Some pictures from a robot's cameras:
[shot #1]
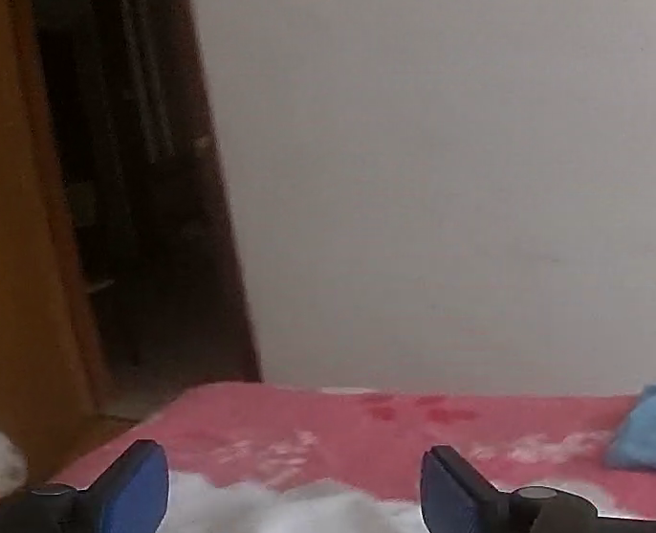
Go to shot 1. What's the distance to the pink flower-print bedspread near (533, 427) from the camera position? around 2.9 ft
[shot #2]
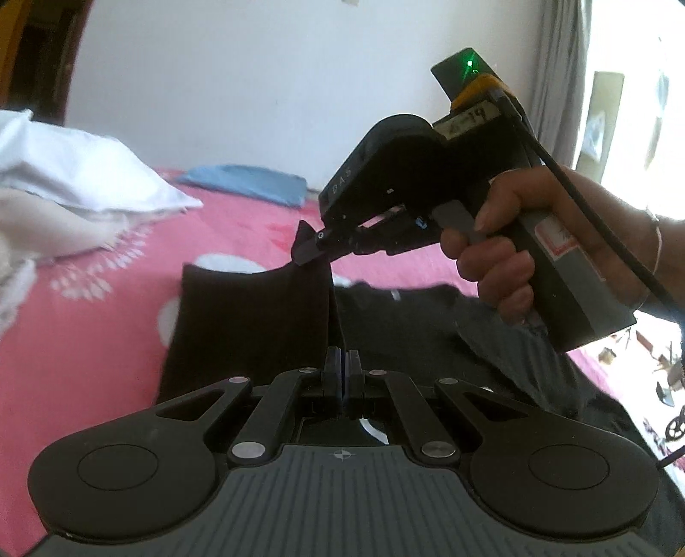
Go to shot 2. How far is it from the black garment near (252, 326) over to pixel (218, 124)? around 4.8 ft
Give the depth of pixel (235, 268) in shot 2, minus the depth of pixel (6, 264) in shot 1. -6.1 ft
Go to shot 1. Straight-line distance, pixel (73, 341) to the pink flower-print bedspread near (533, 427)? around 6.4 ft
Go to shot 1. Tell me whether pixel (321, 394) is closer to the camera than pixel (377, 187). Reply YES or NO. YES
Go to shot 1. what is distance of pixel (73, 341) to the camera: around 8.0 ft
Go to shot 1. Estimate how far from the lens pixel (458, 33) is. around 5.5 ft
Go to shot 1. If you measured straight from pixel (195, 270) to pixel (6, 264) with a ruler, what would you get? around 2.1 ft
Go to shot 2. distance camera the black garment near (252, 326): around 0.8 ft
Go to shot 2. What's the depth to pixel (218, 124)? around 4.5 ft
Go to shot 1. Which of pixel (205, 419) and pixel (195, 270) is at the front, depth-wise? pixel (205, 419)
